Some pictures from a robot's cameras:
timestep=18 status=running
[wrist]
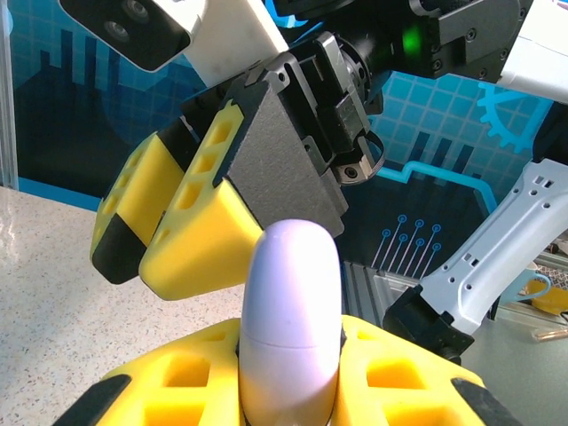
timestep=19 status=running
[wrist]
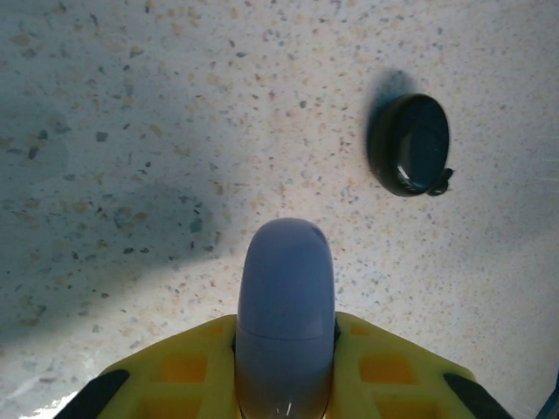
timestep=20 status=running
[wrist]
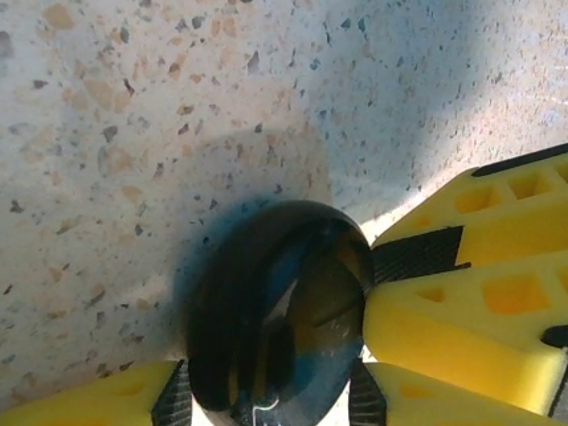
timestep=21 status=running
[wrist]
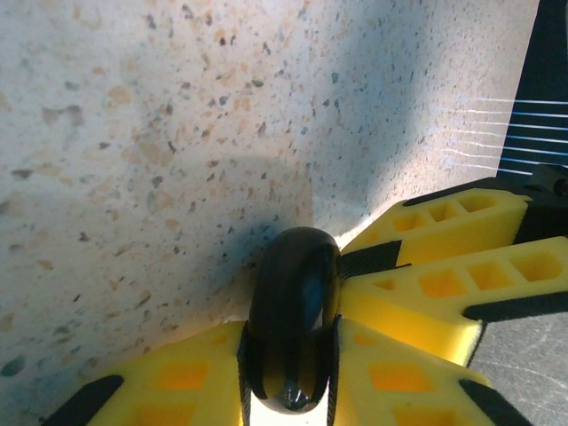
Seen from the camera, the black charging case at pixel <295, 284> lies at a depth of eight centimetres.
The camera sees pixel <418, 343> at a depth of nine centimetres.
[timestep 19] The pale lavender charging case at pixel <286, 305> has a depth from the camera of six centimetres.
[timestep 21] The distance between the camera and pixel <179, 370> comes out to seven centimetres.
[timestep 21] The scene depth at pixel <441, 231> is eleven centimetres.
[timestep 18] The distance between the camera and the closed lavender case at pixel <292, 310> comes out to six centimetres.
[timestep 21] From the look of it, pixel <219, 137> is eight centimetres from the camera.
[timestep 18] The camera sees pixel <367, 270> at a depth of seventy-three centimetres.
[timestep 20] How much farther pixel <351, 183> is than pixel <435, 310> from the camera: four centimetres.
